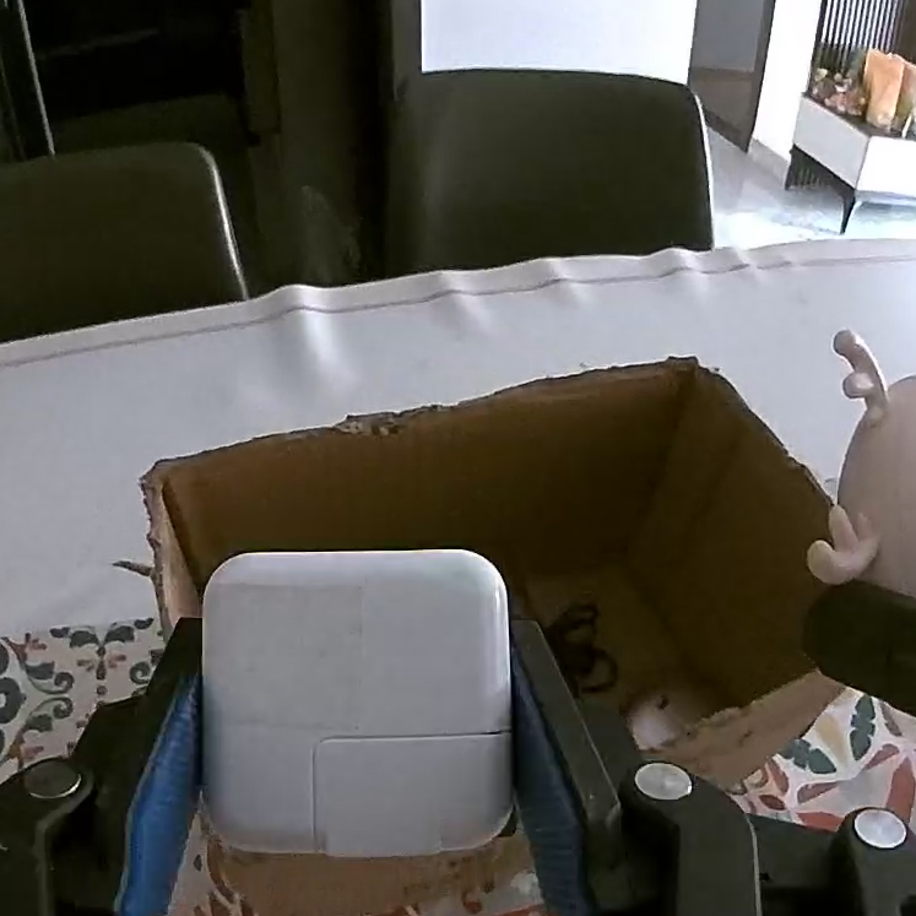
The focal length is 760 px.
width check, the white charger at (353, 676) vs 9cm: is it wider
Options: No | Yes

No

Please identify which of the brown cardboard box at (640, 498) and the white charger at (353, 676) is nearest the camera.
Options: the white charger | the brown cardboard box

the white charger

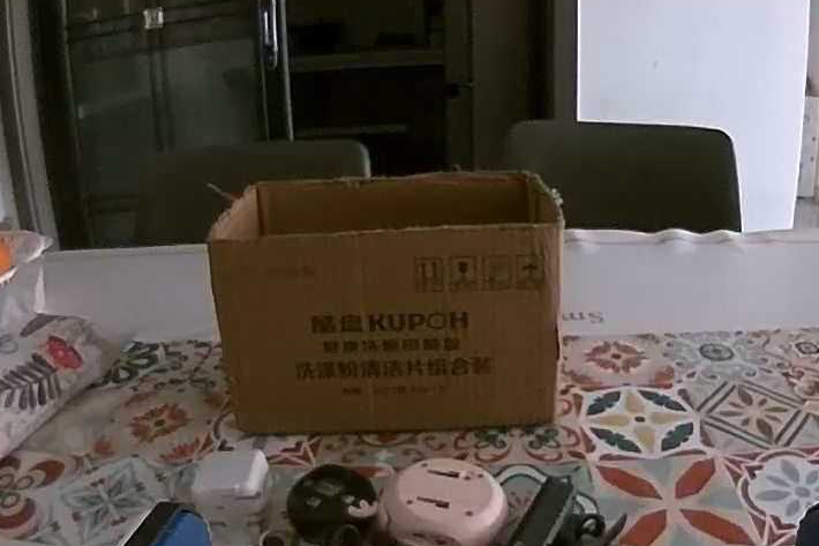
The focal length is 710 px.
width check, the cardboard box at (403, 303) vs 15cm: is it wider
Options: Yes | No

Yes

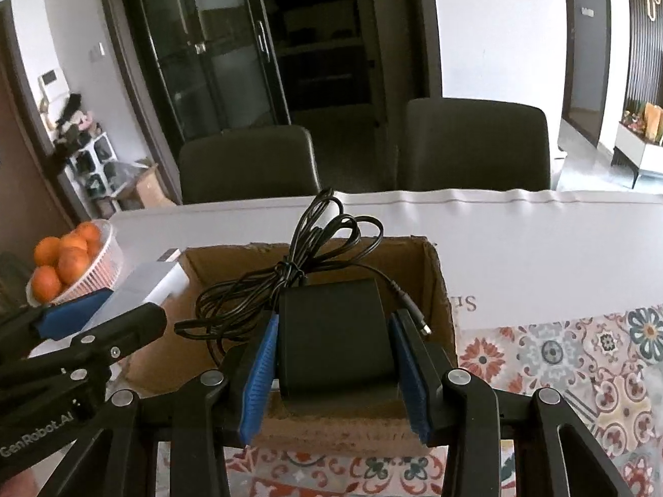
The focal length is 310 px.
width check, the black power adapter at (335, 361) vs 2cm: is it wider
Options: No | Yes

Yes

